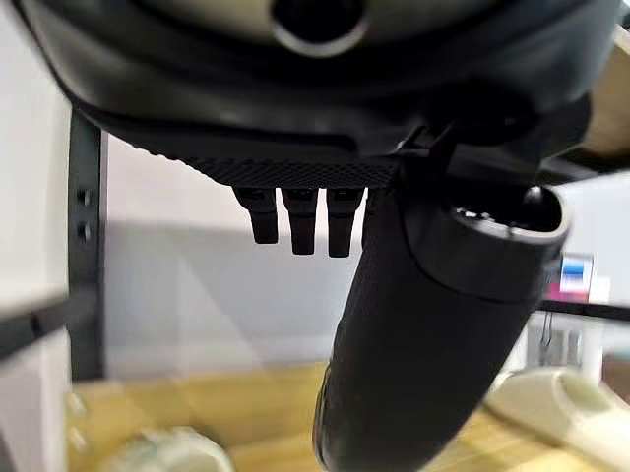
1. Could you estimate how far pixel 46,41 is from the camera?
4.6 centimetres
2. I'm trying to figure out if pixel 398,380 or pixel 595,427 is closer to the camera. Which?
pixel 398,380
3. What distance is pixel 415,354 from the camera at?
7.2 centimetres
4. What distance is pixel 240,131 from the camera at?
5.8 centimetres
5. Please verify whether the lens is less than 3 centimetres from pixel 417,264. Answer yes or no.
no
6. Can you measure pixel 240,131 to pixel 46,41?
3.1 centimetres
